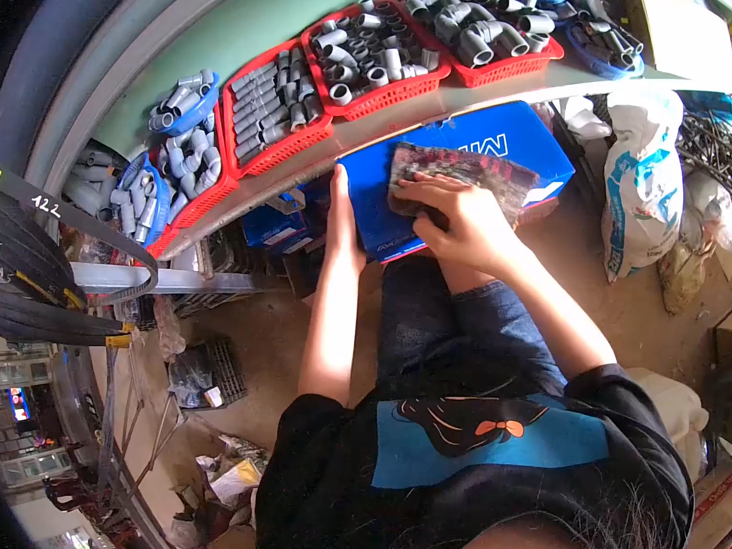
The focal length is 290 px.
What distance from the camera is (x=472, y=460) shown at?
180 mm

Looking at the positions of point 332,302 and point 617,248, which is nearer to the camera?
point 332,302

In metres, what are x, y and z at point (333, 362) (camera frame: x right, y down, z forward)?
(-0.044, 0.116, 0.374)

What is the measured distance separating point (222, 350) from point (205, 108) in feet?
3.431

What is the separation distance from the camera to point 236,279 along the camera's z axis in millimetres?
685

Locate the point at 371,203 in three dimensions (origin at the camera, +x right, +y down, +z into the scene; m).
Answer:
(0.006, -0.087, 0.350)

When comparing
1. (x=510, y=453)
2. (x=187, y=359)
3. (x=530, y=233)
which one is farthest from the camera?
(x=187, y=359)

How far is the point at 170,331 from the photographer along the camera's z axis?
1.060 meters

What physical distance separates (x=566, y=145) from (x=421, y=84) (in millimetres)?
735

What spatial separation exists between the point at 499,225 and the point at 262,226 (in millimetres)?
605

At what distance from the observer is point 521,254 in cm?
27.4

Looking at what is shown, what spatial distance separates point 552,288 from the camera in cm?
26.5

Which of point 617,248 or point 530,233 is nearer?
point 617,248

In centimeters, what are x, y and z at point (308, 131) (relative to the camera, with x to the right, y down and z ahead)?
(-9.5, -22.5, 41.9)

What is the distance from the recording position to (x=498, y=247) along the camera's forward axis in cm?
25.9

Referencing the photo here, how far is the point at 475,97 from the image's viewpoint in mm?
419

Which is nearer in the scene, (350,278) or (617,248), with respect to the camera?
(350,278)

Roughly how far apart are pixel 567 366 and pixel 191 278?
67.3 centimetres

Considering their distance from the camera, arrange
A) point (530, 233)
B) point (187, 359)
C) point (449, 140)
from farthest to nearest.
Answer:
point (187, 359) > point (530, 233) > point (449, 140)

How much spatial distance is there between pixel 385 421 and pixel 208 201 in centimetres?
49.2

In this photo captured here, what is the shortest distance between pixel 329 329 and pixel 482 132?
327 millimetres

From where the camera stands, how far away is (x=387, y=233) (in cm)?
34.7

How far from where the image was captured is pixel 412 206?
1.031 ft
